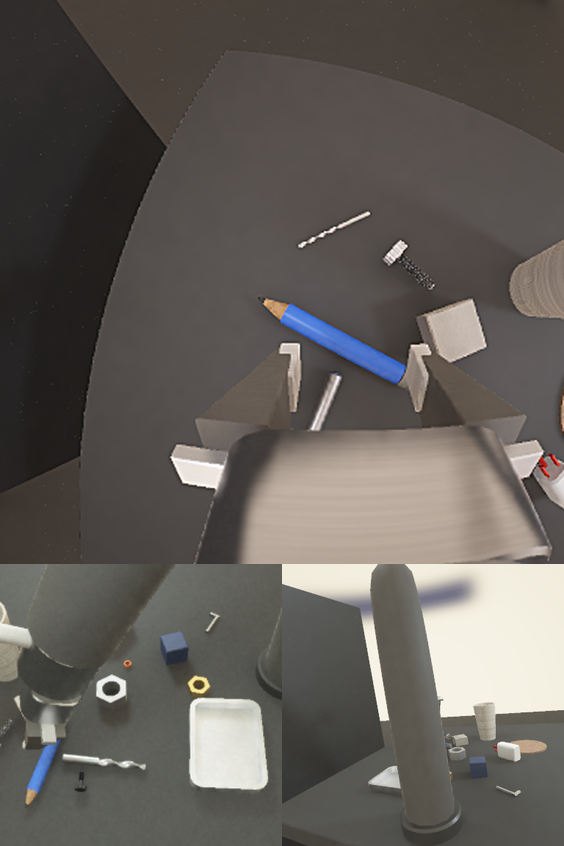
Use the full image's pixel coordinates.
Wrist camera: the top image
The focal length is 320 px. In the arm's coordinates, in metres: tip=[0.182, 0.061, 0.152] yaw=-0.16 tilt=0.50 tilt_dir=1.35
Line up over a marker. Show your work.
Marker: pixel (337, 342)
Spot straight below the gripper: (341, 350)
Offset right in the image ~ -0.003 m
Offset up in the image ~ 0.005 m
Image right, in the arm's axes = (cos(yaw), sin(yaw)) = (cos(-0.16), sin(-0.16)) = (0.987, -0.159)
Image up, in the arm's axes = (-sin(yaw), cos(yaw)) = (0.159, 0.987)
Move = offset right * image right + offset up * image up = -0.003 * (0.987, -0.159) + 0.005 * (0.159, 0.987) = (-0.002, 0.005) m
New position = tip + move = (0.182, 0.061) + (-0.002, 0.005) = (0.180, 0.066) m
Length of the move = sqrt((-0.002)**2 + 0.005**2) = 0.005 m
Already lined up (within 0.02 m)? 0.005 < 0.02, so yes
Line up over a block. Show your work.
Block: pixel (452, 330)
Spot straight below the gripper: (341, 350)
Offset right in the image ~ 0.073 m
Offset up in the image ~ 0.013 m
Image right, in the arm's axes = (cos(yaw), sin(yaw)) = (cos(-0.16), sin(-0.16)) = (0.987, -0.159)
Image up, in the arm's axes = (-sin(yaw), cos(yaw)) = (0.159, 0.987)
Move = offset right * image right + offset up * image up = 0.073 * (0.987, -0.159) + 0.013 * (0.159, 0.987) = (0.074, 0.001) m
New position = tip + move = (0.182, 0.061) + (0.074, 0.001) = (0.256, 0.062) m
Length of the move = sqrt(0.074**2 + 0.001**2) = 0.074 m
Already lined up (within 0.02 m)? 0.074 >= 0.02, so no
